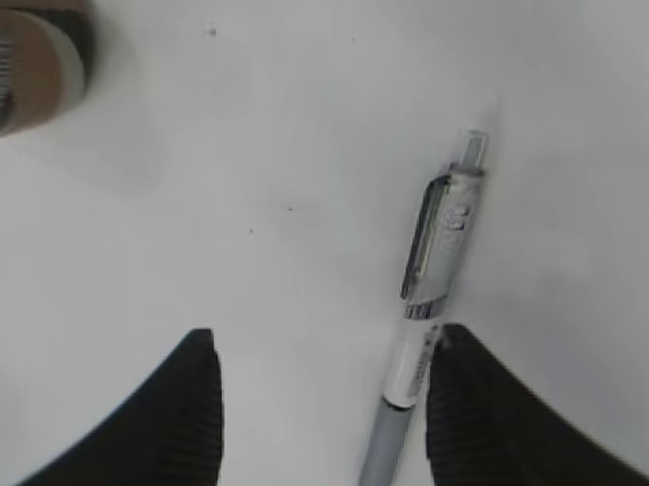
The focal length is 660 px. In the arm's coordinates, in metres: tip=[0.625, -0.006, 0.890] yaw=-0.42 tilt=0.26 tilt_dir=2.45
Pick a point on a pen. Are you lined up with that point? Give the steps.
Pen: at (449, 205)
Going straight down, the gripper lands at: (394, 178)
Error right in the image ≈ 0.018 m
Error up in the image ≈ -0.006 m
Image right, in the arm's axes = (cos(yaw), sin(yaw)) = (cos(-0.42), sin(-0.42)) = (0.913, -0.408)
Image up, in the arm's axes = (-sin(yaw), cos(yaw)) = (0.408, 0.913)
Move = error right × image right + error up × image up = 0.018 × (0.913, -0.408) + (-0.006) × (0.408, 0.913) = (0.014, -0.013) m
Goal = tip + move = (0.625, -0.006) + (0.014, -0.013) = (0.639, -0.019) m
Distance to move = √(0.014² + (-0.013)²) = 0.019 m
Lined up (within 0.02 m)? 0.019 < 0.02, so yes
